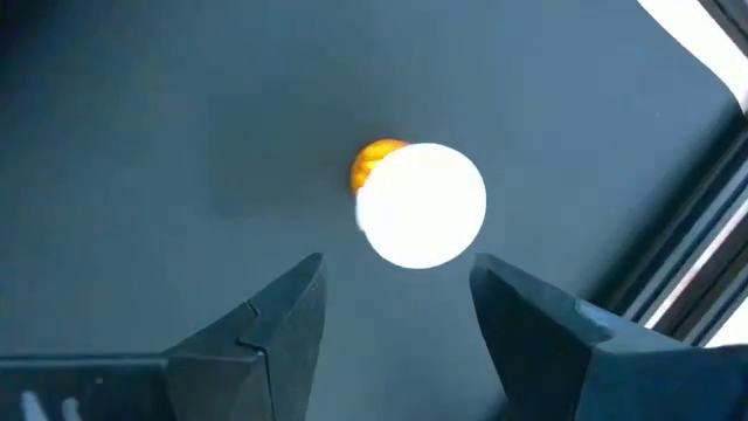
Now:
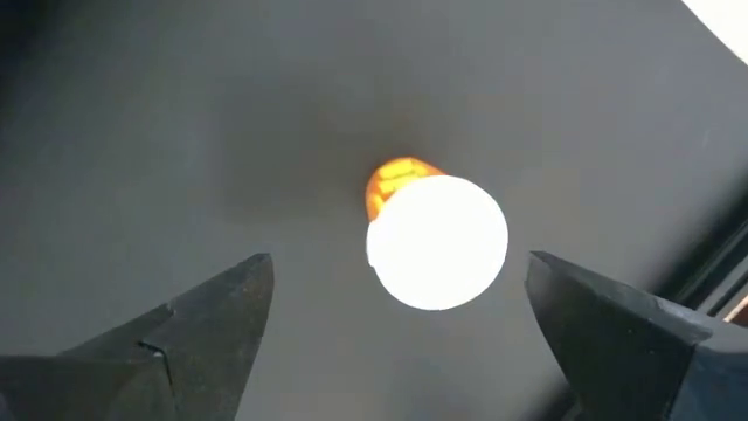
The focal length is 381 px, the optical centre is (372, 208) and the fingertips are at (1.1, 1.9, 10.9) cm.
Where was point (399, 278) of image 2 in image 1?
[389, 240]
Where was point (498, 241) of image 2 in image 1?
[475, 204]
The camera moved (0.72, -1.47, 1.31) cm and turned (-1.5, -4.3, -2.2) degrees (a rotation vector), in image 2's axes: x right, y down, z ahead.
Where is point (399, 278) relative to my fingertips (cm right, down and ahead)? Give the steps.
Same point in image 1: (389, 240)
Lens distortion: small
Without the rotation = (389, 240) rotated by (1.5, 4.3, 2.2) degrees = (417, 231)
Shift in y = 231 - 278 = -47 px
Pixels from centre = 231 - 208 = 23 px
Depth = (focal length * move down - pixels from centre * move ahead) / shift = (381 * (-1.47) - 23 * 1.31) / (-47) = (-560.07 - 30.13) / (-47) = -590.2 / (-47) = 12.6 cm
Right of the camera = (x - centre x) * depth / focal length = (399 - 372) * 12.6 / 381 = 0.9 cm
Down from the camera = (y - centre y) * depth / focal length = (278 - 208) * 12.6 / 381 = 2.3 cm
From the fingertips = (right, down, depth) - fingertips = (0.9, 2.3, 12.6) - (1.1, 1.9, 10.9) = (-0.2, 0.4, 1.7) cm
Is that point where the fingertips would close? maybe
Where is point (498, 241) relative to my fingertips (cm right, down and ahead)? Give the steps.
Same point in image 1: (475, 204)
Lens distortion: small
Without the rotation = (475, 204) rotated by (1.5, 4.3, 2.2) degrees = (507, 198)
Shift in y = 198 - 241 = -43 px
Pixels from centre = 198 - 208 = -10 px
Depth = (focal length * move down - pixels from centre * move ahead) / shift = (381 * (-1.47) - (-10) * 1.31) / (-43) = (-560.07 - (-13.1)) / (-43) = -546.97 / (-43) = 12.7 cm
Right of the camera = (x - centre x) * depth / focal length = (498 - 372) * 12.7 / 381 = 4.2 cm
Down from the camera = (y - centre y) * depth / focal length = (241 - 208) * 12.7 / 381 = 1.1 cm
From the fingertips = (right, down, depth) - fingertips = (4.2, 1.1, 12.7) - (1.1, 1.9, 10.9) = (3.1, -0.8, 1.8) cm
Is that point where the fingertips would close? no
